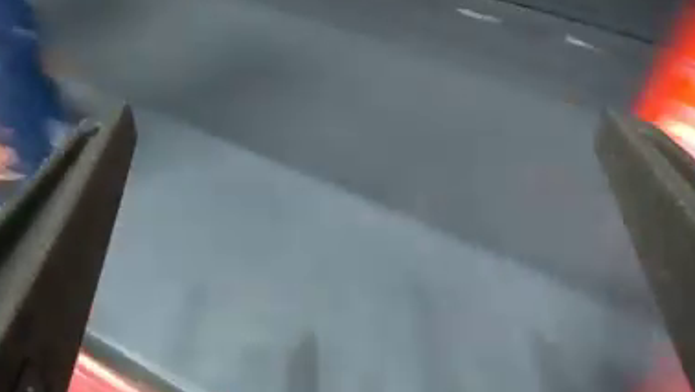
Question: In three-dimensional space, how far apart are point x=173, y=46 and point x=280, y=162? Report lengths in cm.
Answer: They're about 15.5 cm apart.

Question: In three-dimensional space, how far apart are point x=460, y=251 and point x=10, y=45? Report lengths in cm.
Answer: They're about 25.3 cm apart.

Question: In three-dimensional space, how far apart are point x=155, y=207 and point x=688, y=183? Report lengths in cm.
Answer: They're about 29.8 cm apart.

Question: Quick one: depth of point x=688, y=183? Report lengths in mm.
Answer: Roughly 104 mm.

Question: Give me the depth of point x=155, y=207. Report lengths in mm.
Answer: About 349 mm.

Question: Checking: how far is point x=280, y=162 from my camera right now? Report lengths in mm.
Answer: Close to 379 mm.

